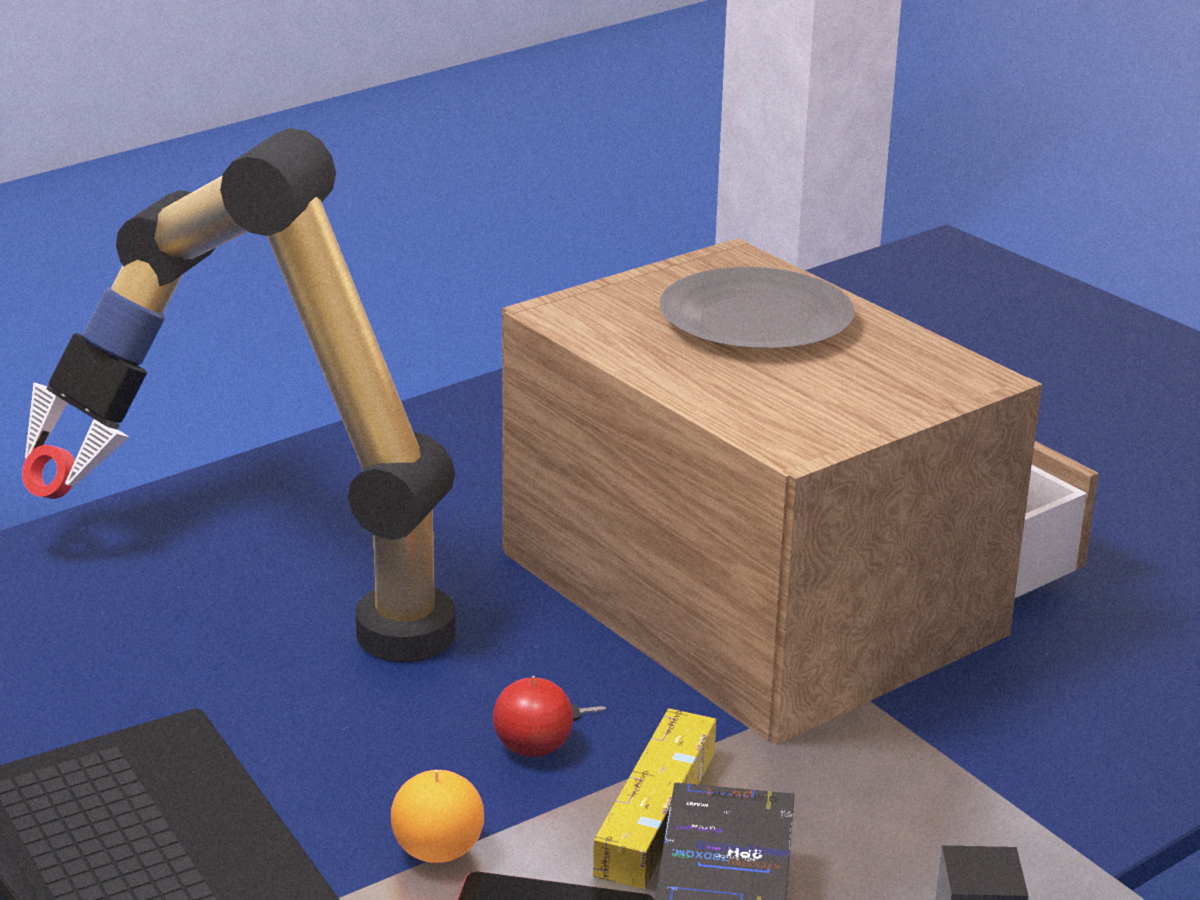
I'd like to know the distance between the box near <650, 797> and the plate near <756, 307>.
about 0.53 meters
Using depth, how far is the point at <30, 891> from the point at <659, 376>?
about 0.71 meters
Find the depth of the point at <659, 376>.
about 1.98 meters
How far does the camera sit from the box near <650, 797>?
about 1.81 meters
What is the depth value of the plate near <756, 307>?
about 2.11 meters
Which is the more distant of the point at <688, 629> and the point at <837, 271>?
the point at <837, 271>
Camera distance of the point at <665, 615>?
about 2.03 meters
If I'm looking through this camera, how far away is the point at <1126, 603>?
about 2.17 meters
